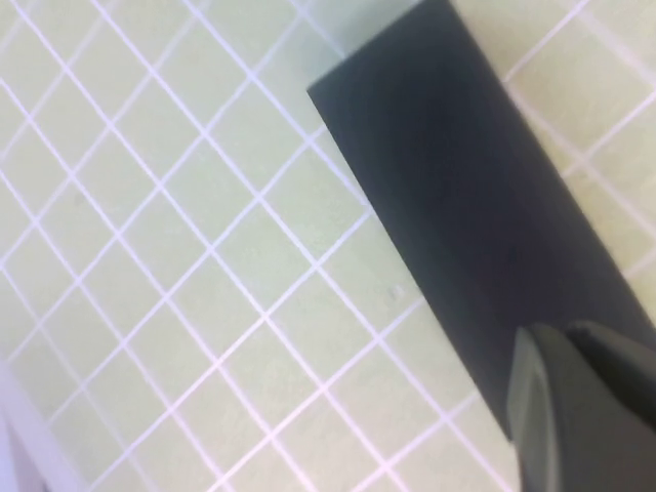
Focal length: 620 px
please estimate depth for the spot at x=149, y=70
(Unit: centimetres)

35.2 centimetres

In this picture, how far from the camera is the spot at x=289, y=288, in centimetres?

31.9 centimetres

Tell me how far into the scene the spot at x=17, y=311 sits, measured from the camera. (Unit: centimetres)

39.1 centimetres

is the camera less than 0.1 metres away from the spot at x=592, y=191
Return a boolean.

false

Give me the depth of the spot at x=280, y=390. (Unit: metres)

0.322 metres

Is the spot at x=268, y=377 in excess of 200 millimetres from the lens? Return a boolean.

true

